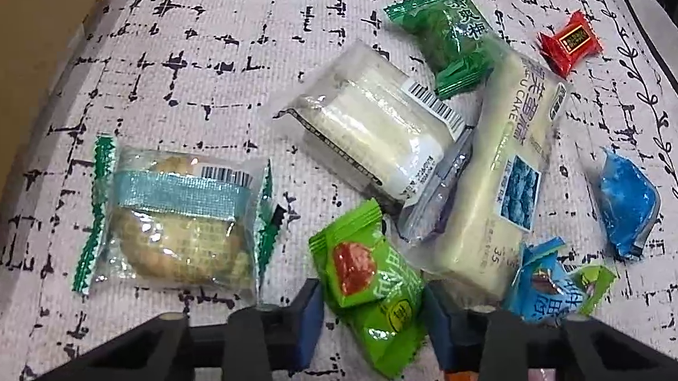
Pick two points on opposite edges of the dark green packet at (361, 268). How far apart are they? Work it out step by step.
Actual span ≈ 5.6 cm
Edge pixels: (333, 221), (413, 357)
Apparent span = √((413 − 333)² + (357 − 221)²) = 158 px
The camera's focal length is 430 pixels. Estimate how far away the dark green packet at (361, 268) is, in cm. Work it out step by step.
Depth = focal length × actual span ÷ apparent span = 430 × 5.6 ÷ 158 = 15.2 cm
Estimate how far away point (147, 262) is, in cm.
13.5
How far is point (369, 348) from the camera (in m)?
0.142
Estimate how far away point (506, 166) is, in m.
0.178
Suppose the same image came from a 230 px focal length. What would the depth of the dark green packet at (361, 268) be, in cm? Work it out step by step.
Depth = focal length × actual span ÷ apparent span = 230 × 5.6 ÷ 158 = 8.2 cm
